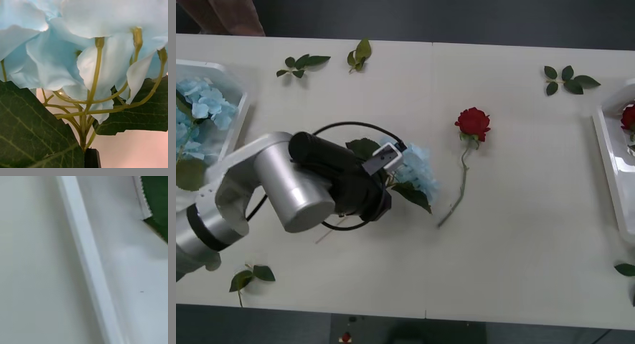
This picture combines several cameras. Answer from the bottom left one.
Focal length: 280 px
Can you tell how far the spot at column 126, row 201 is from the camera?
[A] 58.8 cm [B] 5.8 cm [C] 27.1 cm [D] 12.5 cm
[C] 27.1 cm

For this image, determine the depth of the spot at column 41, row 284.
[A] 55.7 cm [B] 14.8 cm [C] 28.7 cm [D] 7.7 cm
[C] 28.7 cm

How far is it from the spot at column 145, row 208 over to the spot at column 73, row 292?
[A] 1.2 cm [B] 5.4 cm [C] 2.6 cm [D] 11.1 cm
[D] 11.1 cm

